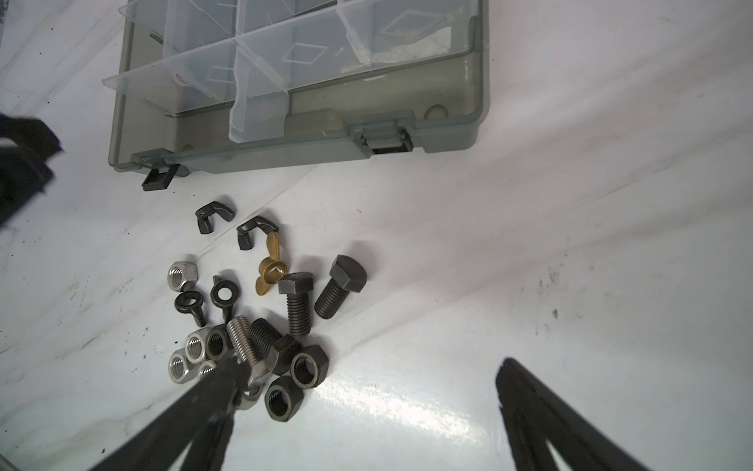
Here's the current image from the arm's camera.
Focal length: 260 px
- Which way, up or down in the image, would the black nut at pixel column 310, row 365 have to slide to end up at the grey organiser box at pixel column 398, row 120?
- Up.
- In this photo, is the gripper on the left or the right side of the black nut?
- Right.
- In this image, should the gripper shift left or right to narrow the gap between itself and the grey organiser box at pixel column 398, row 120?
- Right.
